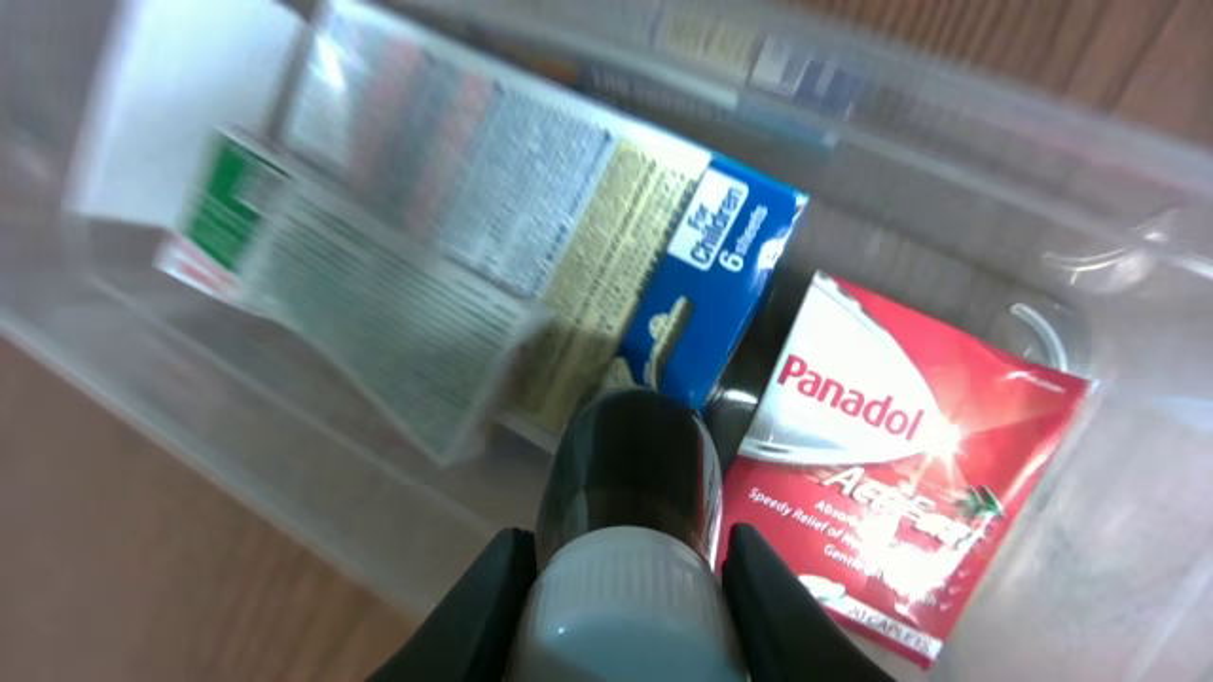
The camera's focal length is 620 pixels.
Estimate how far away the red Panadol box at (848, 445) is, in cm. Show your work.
True span ≈ 6.7 cm
Endpoints: (760, 401), (1007, 525)
Span in pixels = √((1007 - 760)² + (525 - 401)²) = 276 px
Distance from the camera = focal length × true span / span in pixels = 620 × 6.7 / 276 = 15.1 cm
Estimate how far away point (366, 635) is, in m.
0.252
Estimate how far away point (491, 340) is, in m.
0.169
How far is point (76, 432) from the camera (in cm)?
29.4
